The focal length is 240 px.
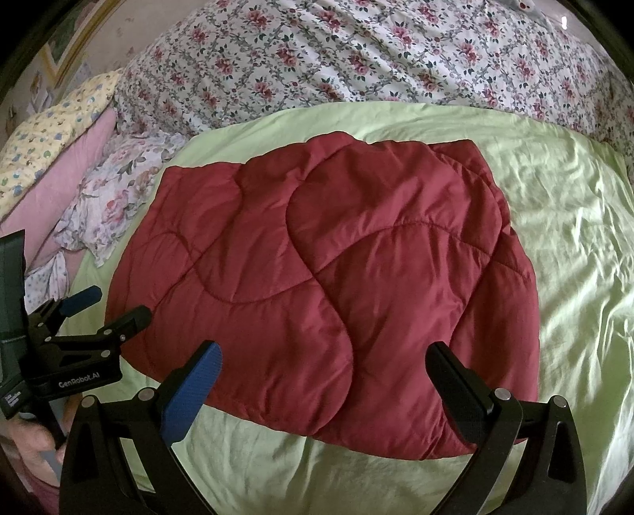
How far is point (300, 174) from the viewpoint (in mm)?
229

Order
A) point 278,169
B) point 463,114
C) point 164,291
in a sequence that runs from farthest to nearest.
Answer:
point 463,114, point 278,169, point 164,291

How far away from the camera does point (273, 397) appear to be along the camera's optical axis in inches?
5.77

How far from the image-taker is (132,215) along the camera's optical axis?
47.5 cm

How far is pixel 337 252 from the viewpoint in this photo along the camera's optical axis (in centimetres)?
17.8

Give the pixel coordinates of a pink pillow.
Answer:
[60,178]

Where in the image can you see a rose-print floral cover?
(357, 60)

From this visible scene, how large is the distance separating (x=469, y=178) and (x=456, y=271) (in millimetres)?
110

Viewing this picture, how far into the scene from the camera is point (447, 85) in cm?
34.2

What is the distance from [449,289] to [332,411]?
11.4 centimetres

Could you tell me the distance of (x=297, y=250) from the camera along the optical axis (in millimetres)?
186

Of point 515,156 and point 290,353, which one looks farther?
point 515,156

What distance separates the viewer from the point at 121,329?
0.411 feet

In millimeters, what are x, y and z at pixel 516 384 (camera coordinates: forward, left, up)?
(109, -128, -74)

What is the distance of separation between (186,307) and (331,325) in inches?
4.97

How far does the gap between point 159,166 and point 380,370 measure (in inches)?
27.73

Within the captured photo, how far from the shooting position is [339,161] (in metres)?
0.219

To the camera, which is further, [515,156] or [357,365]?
[515,156]

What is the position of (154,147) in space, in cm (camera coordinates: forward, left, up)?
(50.8, 47.5, 35.1)
